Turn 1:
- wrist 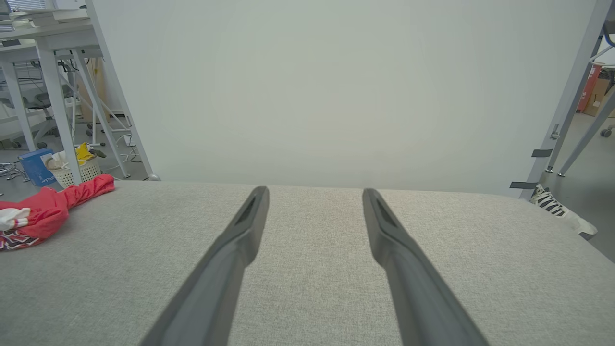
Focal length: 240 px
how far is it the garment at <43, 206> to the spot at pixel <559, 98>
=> 1.048 meters
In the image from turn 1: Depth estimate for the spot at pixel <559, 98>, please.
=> 0.501 meters
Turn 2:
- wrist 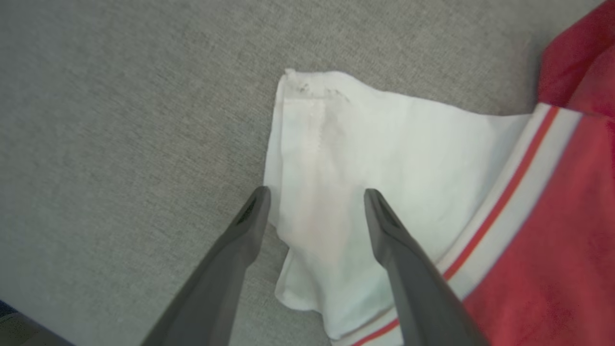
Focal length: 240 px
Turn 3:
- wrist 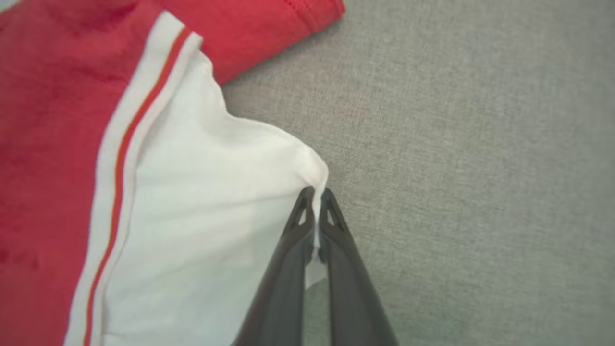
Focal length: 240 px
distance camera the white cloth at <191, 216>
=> 0.111 meters
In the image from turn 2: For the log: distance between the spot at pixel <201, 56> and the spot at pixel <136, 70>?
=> 0.032 meters
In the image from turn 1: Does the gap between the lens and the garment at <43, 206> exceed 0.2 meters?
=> Yes
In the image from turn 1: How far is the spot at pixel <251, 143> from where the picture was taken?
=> 0.713 meters
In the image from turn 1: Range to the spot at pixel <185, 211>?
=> 0.415 meters
